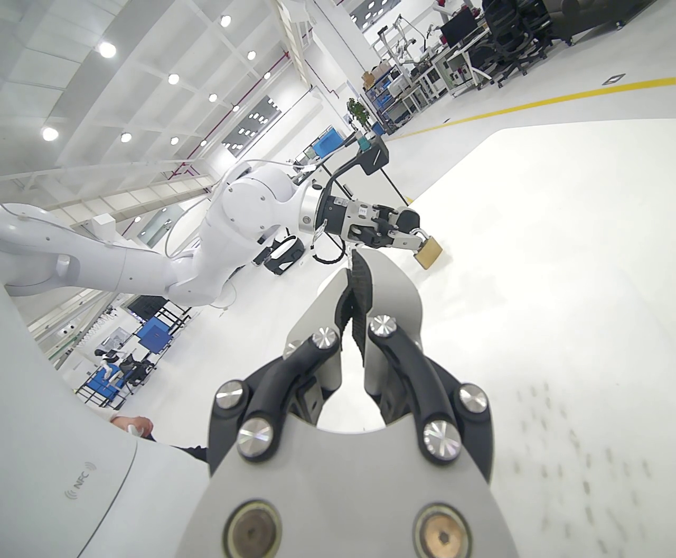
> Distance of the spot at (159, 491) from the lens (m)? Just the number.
0.27
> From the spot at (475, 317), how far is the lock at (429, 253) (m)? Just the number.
0.15
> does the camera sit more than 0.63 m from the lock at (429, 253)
no
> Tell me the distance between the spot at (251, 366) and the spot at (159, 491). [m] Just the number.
2.42
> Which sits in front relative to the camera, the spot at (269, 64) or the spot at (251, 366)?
spot at (251, 366)
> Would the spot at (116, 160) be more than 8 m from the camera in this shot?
no
